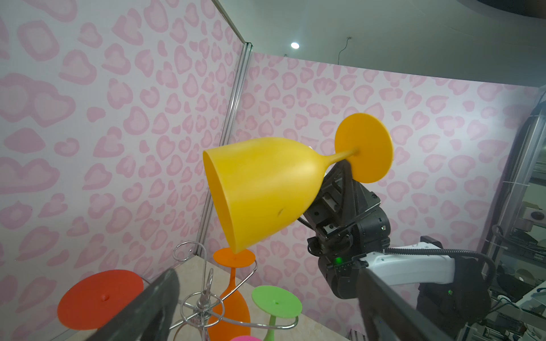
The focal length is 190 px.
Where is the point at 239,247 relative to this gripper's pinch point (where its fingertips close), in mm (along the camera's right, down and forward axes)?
(-18, 1, 44)

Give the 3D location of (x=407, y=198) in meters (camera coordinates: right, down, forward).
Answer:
(0.521, 0.096, 0.699)

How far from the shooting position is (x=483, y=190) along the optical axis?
62.7 cm

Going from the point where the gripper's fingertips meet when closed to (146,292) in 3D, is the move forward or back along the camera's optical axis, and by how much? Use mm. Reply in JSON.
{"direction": "back", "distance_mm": 18}

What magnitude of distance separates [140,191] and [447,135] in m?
1.033

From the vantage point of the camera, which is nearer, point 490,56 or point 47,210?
point 47,210

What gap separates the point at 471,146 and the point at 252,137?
79.4 cm

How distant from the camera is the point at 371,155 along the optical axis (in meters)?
0.203

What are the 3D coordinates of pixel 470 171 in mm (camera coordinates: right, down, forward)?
(687, 3, 640)

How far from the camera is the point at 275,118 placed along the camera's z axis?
854 mm

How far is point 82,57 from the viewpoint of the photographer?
389 mm

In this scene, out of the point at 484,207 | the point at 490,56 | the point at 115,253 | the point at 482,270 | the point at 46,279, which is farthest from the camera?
the point at 490,56

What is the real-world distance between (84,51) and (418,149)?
98.6cm

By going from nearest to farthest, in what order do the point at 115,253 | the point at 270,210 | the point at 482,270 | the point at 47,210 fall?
1. the point at 270,210
2. the point at 482,270
3. the point at 47,210
4. the point at 115,253

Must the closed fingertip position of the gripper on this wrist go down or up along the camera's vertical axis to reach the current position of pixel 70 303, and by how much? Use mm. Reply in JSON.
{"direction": "down", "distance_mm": 83}

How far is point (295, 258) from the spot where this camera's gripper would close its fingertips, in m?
0.800

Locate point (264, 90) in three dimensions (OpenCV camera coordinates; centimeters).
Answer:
(-0.7, -33.9, 86.5)

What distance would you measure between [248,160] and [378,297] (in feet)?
0.335

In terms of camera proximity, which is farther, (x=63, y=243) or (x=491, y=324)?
(x=63, y=243)

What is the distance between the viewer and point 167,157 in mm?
647

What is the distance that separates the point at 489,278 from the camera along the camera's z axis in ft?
1.063

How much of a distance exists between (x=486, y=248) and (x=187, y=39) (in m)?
1.133

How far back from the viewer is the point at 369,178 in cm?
20.9

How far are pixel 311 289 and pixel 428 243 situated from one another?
0.534m

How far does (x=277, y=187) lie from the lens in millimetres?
142

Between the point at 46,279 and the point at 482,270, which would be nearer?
the point at 482,270

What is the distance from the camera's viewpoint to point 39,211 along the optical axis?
38.4 centimetres
